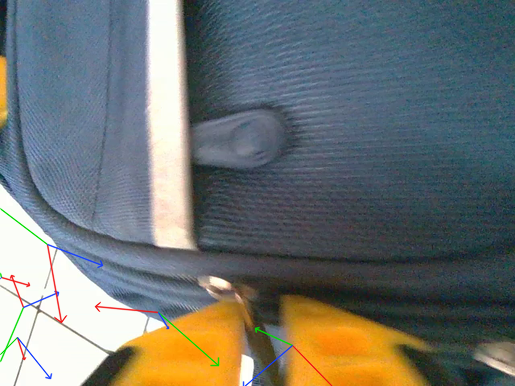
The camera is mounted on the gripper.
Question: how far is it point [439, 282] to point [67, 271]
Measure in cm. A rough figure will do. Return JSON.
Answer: {"answer_cm": 26}

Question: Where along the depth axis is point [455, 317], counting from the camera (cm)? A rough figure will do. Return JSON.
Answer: {"answer_cm": 8}

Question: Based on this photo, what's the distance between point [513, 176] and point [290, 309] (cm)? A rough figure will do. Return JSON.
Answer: {"answer_cm": 6}

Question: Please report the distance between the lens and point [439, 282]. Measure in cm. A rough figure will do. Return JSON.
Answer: {"answer_cm": 8}

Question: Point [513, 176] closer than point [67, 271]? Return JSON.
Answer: {"answer": true}

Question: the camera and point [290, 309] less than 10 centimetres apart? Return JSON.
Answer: {"answer": true}

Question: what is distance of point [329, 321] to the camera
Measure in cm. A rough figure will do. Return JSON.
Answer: {"answer_cm": 7}

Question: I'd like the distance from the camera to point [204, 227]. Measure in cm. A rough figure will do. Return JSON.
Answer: {"answer_cm": 9}

